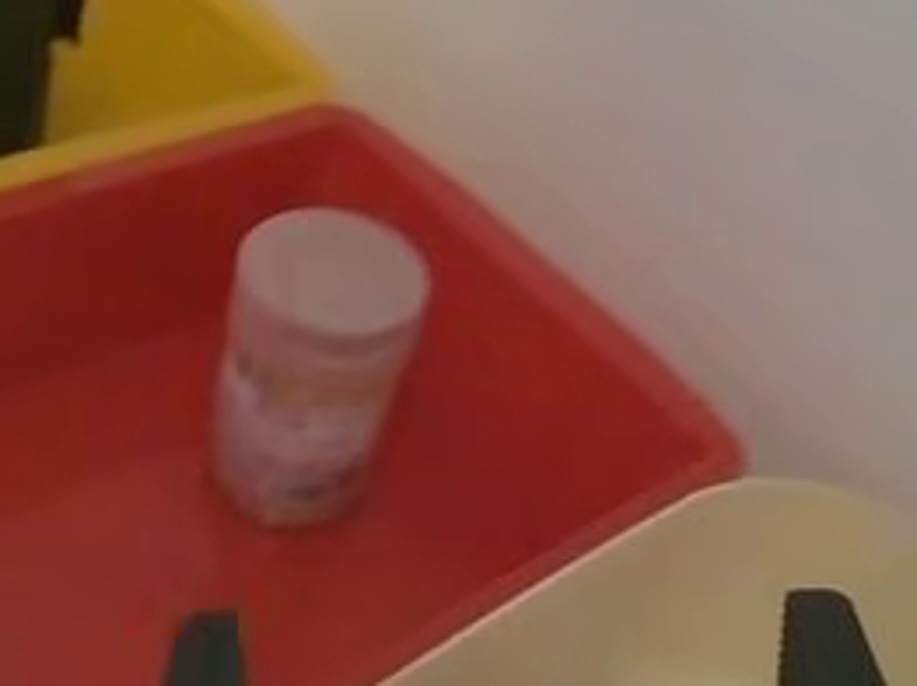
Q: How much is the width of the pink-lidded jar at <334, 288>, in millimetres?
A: Approx. 45 mm
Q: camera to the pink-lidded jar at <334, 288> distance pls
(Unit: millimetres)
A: Approx. 350 mm
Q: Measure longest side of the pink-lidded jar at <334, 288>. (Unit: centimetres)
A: Approx. 9 cm
